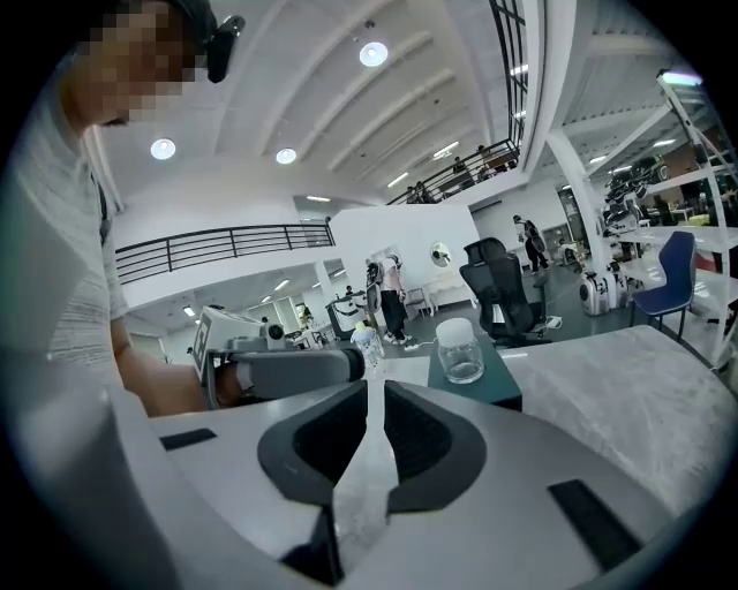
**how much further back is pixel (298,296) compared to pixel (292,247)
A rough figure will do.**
2.8 m

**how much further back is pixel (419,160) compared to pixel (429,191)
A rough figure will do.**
1.1 m

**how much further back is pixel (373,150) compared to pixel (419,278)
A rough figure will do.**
1.4 m

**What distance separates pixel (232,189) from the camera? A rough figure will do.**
3.4 m

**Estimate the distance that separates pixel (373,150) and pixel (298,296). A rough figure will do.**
6.7 m

